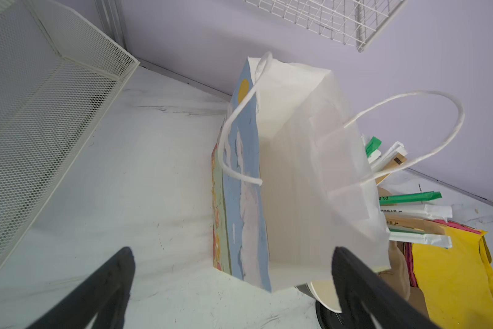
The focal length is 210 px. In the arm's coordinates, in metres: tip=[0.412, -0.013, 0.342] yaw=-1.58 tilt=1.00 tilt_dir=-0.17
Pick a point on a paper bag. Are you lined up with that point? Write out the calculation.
Paper bag: pixel (297, 168)
Where the gripper would land if it went straight down: (189, 265)
Gap right in the image ≈ 0.139 m
Gap up in the image ≈ 0.119 m
Image right, in the arm's axes = (cos(yaw), sin(yaw)) = (cos(-1.58), sin(-1.58)) = (-0.009, -1.000)
Image up, in the arm's axes = (-sin(yaw), cos(yaw)) = (1.000, -0.009)
Move = gap right · image right + gap up · image up = 0.139 · (-0.009, -1.000) + 0.119 · (1.000, -0.009) = (0.118, -0.140) m
Goal = tip + move = (0.412, -0.013) + (0.118, -0.140) = (0.530, -0.153) m
Length of the move = √(0.118² + (-0.140)²) = 0.183 m
Lined up (within 0.02 m)? 0.183 ≥ 0.02, so no
